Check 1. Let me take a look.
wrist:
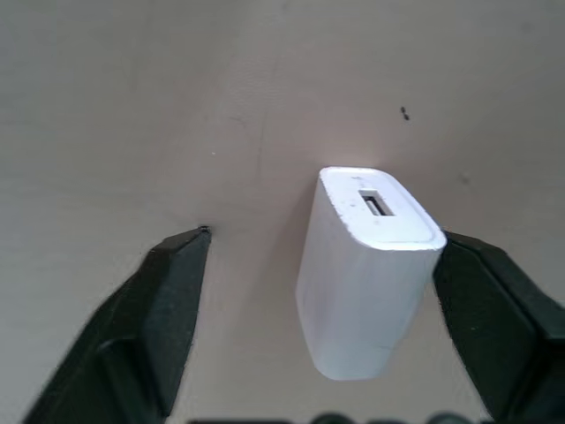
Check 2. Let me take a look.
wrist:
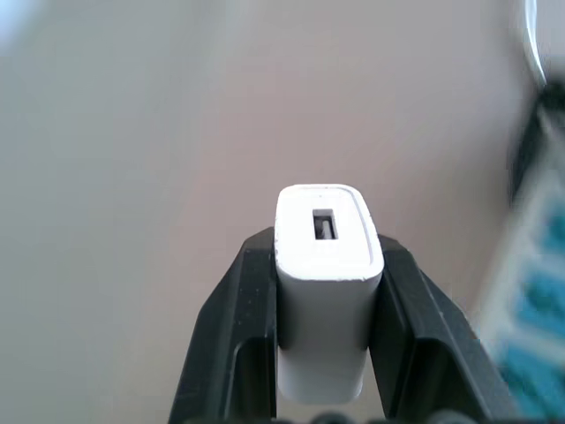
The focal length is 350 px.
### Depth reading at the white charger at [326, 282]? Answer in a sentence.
The white charger at [326, 282] appears at a camera distance of 0.068 m.

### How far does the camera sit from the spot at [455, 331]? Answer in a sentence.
The distance between the camera and the spot at [455, 331] comes out to 0.061 m.

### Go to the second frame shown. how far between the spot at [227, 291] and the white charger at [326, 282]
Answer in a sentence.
The vector from the spot at [227, 291] to the white charger at [326, 282] has a length of 0.020 m.

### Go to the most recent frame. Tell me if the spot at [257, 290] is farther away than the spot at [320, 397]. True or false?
false

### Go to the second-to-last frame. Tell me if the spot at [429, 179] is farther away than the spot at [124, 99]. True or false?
true

